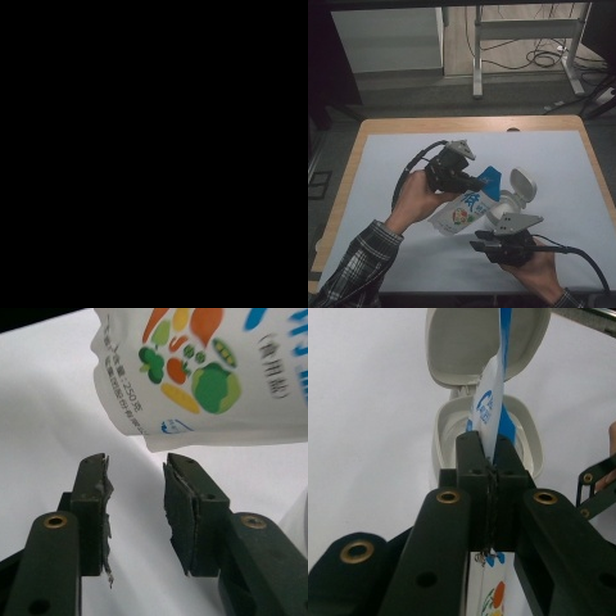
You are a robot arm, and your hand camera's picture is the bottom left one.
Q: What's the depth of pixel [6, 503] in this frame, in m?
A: Approx. 0.192 m
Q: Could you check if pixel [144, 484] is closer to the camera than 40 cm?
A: Yes
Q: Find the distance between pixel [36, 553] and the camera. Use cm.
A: Approx. 5.7 cm
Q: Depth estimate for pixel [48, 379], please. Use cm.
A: Approx. 28.8 cm
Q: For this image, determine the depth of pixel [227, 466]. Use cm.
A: Approx. 21.8 cm
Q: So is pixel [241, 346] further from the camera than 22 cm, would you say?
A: No
